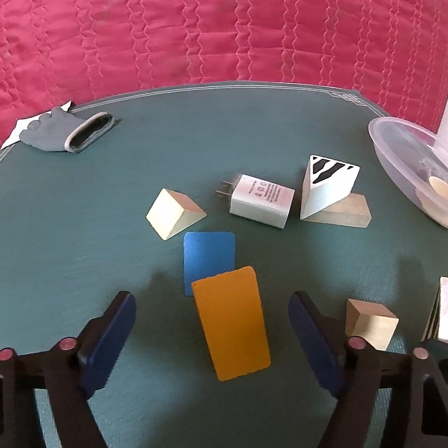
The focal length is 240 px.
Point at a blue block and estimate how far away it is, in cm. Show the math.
Pixel: (209, 252)
Endpoints: (184, 264), (234, 264)
Size in the image = 234 − 184 = 50 px
Physical size ≈ 2.9 cm
Depth = focal length × physical size / size in the image = 240 × 2.9 / 50 = 13.9 cm
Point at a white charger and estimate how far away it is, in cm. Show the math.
Pixel: (261, 201)
Endpoints: (248, 218), (260, 179)
Size in the image = √((260 − 248)² + (218 − 179)²) = 41 px
Physical size ≈ 3.1 cm
Depth = focal length × physical size / size in the image = 240 × 3.1 / 41 = 18.1 cm
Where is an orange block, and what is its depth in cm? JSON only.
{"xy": [226, 298], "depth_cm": 10.8}
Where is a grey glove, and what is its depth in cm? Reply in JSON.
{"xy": [57, 131], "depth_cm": 27.8}
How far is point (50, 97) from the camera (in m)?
0.368
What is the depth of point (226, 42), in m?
0.373
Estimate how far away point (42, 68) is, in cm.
31.8
